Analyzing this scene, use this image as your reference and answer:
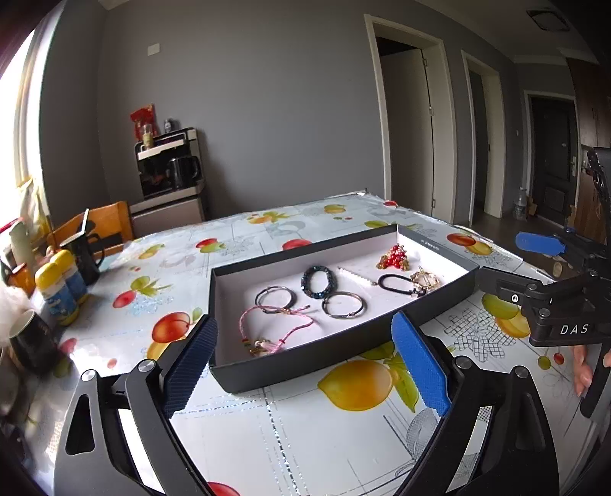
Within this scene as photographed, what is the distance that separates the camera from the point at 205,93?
1.084m

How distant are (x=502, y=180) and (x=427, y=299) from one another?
10.925 feet

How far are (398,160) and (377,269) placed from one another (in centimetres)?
216.1

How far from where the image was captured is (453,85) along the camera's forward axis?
149.1cm

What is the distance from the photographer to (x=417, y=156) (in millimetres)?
2104

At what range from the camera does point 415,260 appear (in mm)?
328

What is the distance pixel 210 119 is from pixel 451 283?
1.462 m

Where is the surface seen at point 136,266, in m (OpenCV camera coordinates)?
(-0.378, 0.032, 0.425)

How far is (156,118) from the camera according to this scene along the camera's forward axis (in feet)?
3.421

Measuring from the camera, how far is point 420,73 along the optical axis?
166.4cm

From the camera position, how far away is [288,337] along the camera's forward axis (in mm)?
223

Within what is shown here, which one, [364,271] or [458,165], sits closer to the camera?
[364,271]

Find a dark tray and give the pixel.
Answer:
(344, 343)

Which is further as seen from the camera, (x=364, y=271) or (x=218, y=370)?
(x=364, y=271)

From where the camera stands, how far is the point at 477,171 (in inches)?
92.56

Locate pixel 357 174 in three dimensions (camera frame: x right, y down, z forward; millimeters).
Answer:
(371, -562, 1599)

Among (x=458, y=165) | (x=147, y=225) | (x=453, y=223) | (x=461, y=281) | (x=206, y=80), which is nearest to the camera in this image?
(x=461, y=281)

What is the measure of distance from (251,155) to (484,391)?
149.2 centimetres
